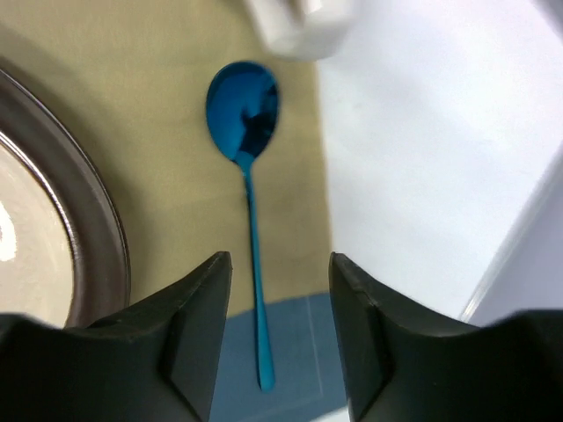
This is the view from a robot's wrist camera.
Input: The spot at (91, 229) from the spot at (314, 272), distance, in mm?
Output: 131 mm
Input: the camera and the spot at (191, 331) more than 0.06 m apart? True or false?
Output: True
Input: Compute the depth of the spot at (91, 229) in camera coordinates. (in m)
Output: 0.152 m
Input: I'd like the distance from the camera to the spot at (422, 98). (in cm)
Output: 21.8 cm
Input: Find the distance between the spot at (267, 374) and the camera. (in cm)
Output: 23.0 cm
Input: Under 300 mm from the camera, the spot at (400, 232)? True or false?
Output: True
